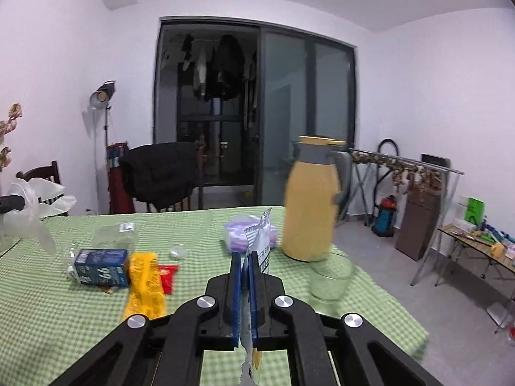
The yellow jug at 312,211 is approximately 5.2 inches in width.
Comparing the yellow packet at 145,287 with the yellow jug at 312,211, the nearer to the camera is the yellow packet.
